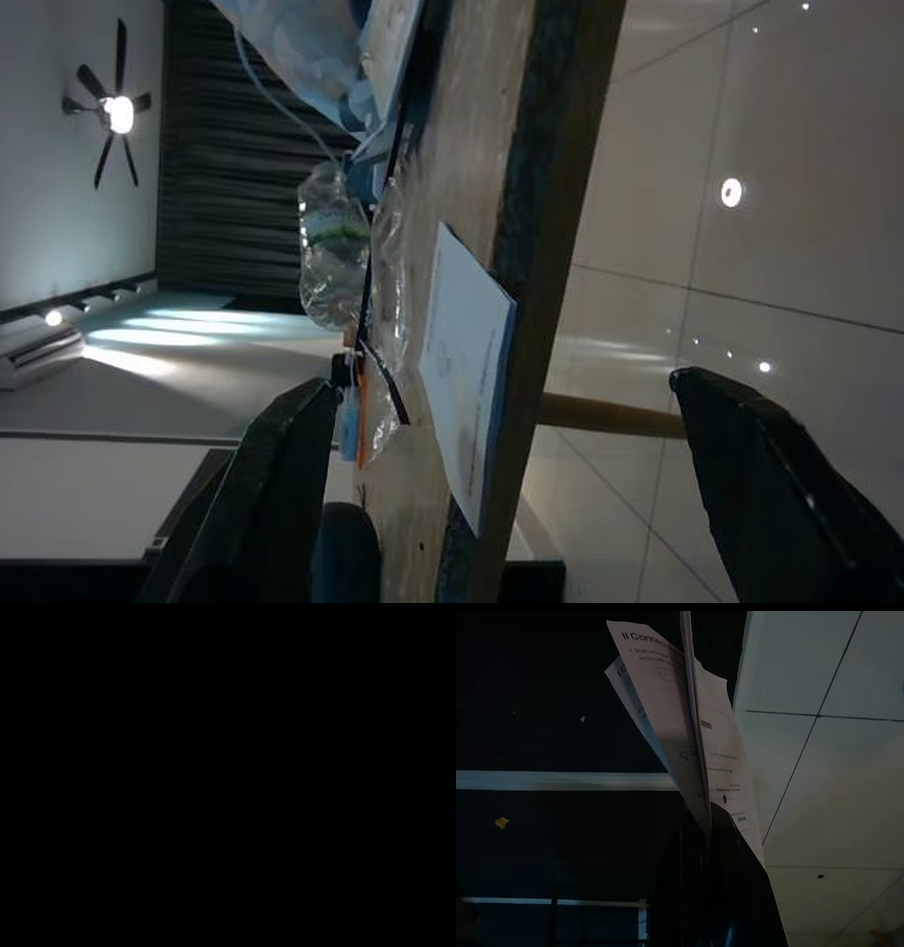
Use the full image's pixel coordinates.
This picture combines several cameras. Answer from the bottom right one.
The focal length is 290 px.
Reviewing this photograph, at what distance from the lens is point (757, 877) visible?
0.234ft

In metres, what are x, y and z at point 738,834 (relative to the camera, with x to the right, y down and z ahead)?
(0.016, 0.015, 0.079)

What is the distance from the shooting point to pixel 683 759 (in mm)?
88

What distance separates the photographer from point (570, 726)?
0.533 meters

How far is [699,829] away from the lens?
8.0cm

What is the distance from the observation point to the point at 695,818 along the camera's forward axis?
0.082m

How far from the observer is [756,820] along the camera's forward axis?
168mm

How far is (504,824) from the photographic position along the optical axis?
0.770m

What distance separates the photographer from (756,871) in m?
0.073

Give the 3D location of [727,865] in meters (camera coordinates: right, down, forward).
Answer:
(0.011, 0.021, 0.070)
